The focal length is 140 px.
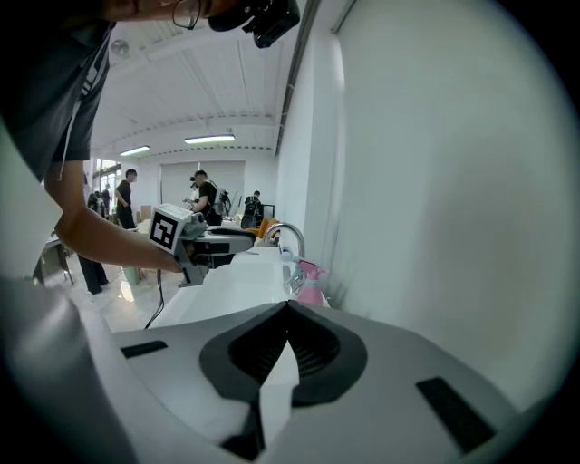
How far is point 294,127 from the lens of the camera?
3.525 feet

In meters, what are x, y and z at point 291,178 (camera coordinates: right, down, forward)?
(0.005, -0.488, 1.180)

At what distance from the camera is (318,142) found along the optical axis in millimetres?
607

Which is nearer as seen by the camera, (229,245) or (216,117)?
(229,245)

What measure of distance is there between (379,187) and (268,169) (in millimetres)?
3676

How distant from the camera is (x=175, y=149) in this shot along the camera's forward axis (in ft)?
9.831

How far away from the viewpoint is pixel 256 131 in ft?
8.739

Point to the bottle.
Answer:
(311, 283)

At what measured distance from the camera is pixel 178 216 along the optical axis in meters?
0.179

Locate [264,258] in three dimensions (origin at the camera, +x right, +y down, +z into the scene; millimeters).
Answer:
(-152, 144, 766)

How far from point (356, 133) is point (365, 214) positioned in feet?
1.237

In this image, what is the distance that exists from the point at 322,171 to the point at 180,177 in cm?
460.8

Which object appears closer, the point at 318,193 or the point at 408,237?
the point at 408,237

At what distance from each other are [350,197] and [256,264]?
575 mm

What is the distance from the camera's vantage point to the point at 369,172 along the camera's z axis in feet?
1.527

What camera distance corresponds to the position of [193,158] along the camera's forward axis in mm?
3220

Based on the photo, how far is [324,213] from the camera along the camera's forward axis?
2.279ft

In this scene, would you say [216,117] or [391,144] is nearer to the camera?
[391,144]
